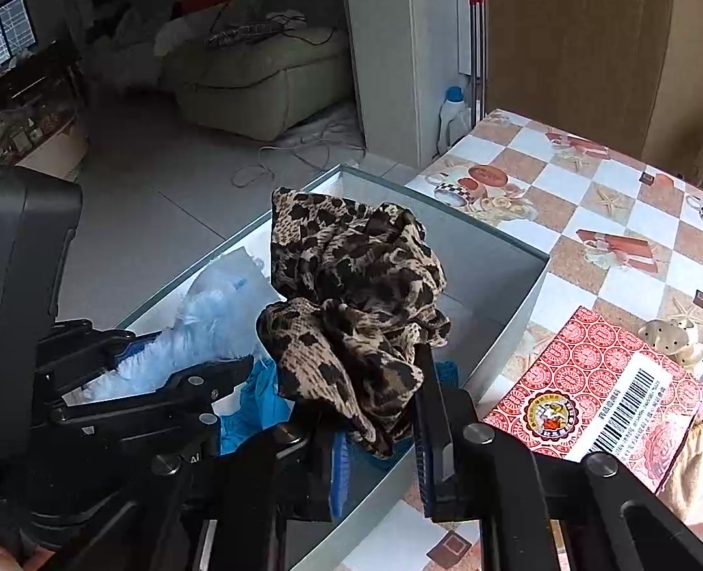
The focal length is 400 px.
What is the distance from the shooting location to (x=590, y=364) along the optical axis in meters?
0.142

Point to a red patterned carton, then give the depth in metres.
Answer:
(594, 388), 0.134 metres

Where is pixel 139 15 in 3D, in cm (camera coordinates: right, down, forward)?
(-192.0, -227.5, 254.2)

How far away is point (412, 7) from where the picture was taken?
0.990 metres

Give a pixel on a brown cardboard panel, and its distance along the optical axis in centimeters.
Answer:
[606, 24], 71.3 centimeters

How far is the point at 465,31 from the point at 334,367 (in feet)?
4.953

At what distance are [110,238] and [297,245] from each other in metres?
1.665

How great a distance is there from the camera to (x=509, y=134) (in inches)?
20.82

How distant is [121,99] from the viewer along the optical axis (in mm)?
2648

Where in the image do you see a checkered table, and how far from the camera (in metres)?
[628,226], 0.386 metres

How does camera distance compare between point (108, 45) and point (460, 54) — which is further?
point (108, 45)

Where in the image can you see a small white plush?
(677, 334)

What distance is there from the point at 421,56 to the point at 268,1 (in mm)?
1227

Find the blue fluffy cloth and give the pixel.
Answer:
(212,322)

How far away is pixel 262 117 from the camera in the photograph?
145.6cm

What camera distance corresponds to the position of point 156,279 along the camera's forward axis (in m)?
1.250

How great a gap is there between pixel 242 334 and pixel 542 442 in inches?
5.11

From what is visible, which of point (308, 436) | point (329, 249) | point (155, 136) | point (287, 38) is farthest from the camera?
point (155, 136)

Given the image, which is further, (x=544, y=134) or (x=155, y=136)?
(x=155, y=136)

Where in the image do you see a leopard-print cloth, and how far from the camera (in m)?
[361,310], 0.103 m

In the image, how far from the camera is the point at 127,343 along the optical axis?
0.174m

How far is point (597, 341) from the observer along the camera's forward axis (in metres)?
0.149

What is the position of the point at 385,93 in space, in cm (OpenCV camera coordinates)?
(11.4, -68.1, 131.1)
